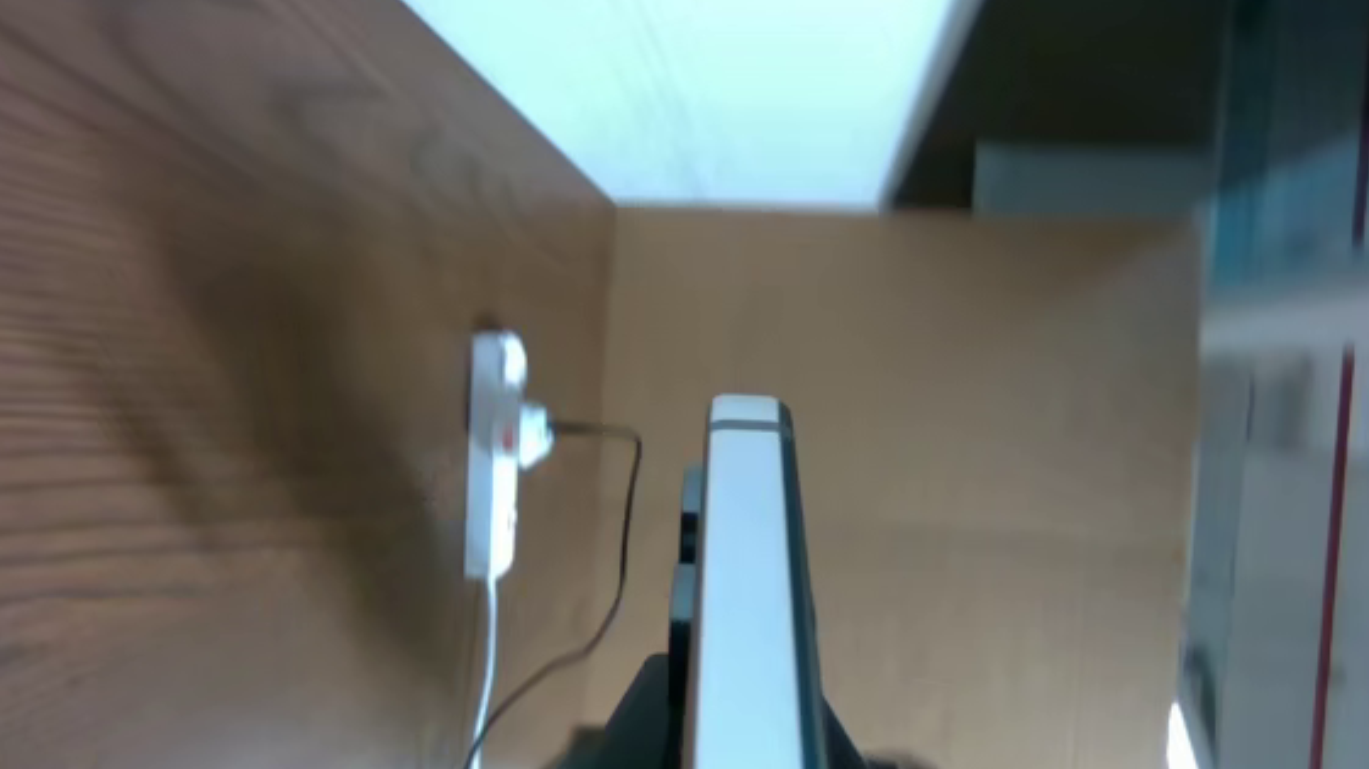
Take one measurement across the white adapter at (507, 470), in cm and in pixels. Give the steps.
Real size: about 21.4 cm
Edges: (503, 575), (513, 333)
Size in pixels = sqrt((513 - 503)^2 + (575 - 333)^2) = 242 px
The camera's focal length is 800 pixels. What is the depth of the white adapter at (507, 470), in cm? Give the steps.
Distance from the camera = focal length * real size / size in pixels = 800 * 21.4 / 242 = 70.7 cm
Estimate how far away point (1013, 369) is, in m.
1.013
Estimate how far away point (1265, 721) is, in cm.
273.0
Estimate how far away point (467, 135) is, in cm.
63.0
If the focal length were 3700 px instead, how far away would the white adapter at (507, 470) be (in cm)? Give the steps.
Distance from the camera = focal length * real size / size in pixels = 3700 * 21.4 / 242 = 327.2 cm
